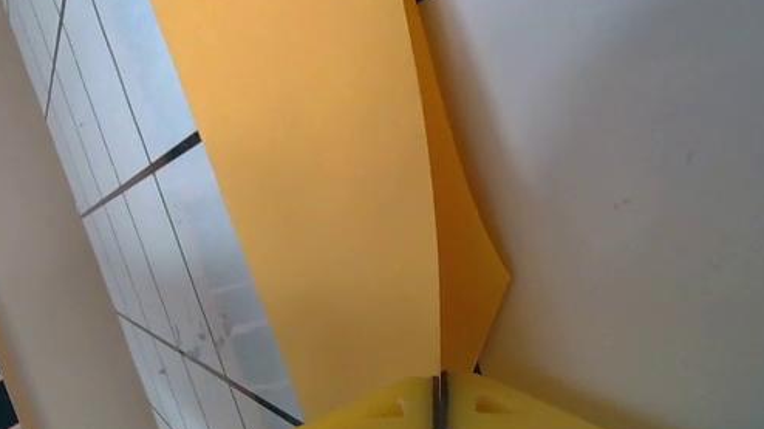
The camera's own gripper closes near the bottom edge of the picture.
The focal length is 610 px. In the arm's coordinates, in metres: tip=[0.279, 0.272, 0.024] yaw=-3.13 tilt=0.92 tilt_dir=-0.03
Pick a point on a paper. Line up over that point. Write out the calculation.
Paper: pixel (306, 85)
Spot straight below the gripper: (499, 376)
Gap right in the image ≈ -0.051 m
Gap up in the image ≈ 0.040 m
Image right, in the arm's axes = (cos(yaw), sin(yaw)) = (cos(-3.13), sin(-3.13)) = (-1.000, -0.012)
Image up, in the arm's axes = (-sin(yaw), cos(yaw)) = (0.012, -1.000)
Move = gap right · image right + gap up · image up = -0.051 · (-1.000, -0.012) + 0.040 · (0.012, -1.000) = (0.051, -0.039) m
Target = tip + move = (0.279, 0.272) + (0.051, -0.039) = (0.330, 0.233) m
Length of the move = √(0.051² + (-0.039)²) = 0.064 m
Lined up before the move (within 0.02 m)? 0.064 ≥ 0.02, so no
